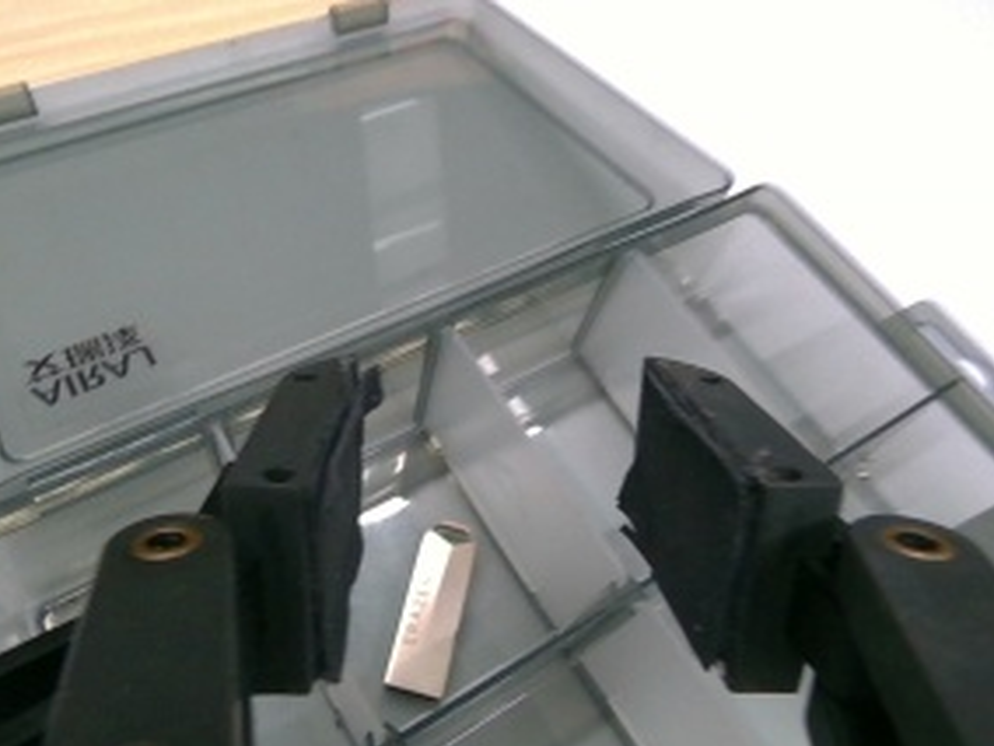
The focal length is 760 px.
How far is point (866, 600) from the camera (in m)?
0.066
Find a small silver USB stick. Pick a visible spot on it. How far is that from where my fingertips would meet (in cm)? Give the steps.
Where the fingertips would meet: pixel (519, 434), depth ≈ 11.2 cm
Small silver USB stick: pixel (432, 607), depth ≈ 16.3 cm
Ahead = object depth - fingertip depth = 16.3 - 11.2 = 5.1 cm
Right of the fingertips ≈ -1.4 cm
Down from the fingertips ≈ 3.8 cm
Distance = √(ahead² + right² + down²) = √(5.1² + (-1.4)² + 3.8²) = 6.5 cm
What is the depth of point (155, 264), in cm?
19.3
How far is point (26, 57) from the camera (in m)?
0.253
